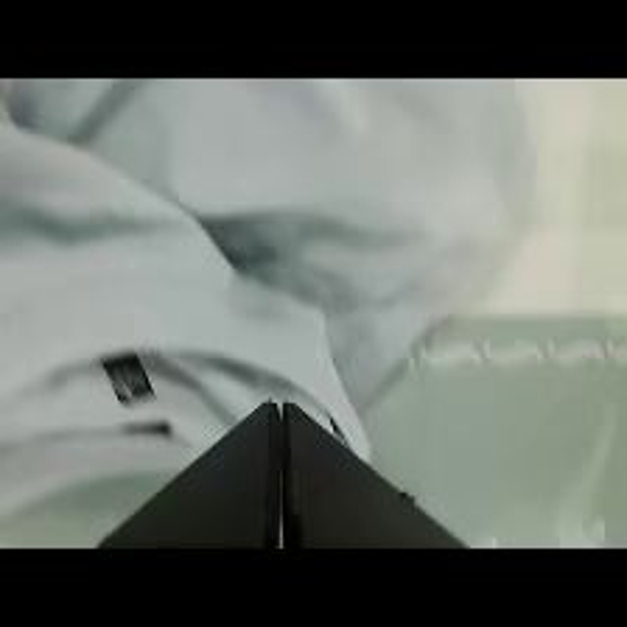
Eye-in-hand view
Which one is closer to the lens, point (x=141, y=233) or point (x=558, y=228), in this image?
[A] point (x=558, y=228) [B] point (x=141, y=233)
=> [B]
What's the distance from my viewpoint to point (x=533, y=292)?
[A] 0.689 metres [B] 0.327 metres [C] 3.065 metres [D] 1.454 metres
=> [B]
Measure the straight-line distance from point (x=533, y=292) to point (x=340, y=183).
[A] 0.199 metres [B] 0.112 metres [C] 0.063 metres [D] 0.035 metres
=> [B]
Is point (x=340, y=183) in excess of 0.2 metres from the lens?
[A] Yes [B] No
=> [A]
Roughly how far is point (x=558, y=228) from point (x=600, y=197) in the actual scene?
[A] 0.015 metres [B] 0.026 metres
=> [B]
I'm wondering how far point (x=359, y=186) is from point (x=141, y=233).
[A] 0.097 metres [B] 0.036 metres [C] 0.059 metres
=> [A]
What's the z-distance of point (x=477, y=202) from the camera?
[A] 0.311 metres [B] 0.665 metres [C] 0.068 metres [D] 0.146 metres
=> [A]
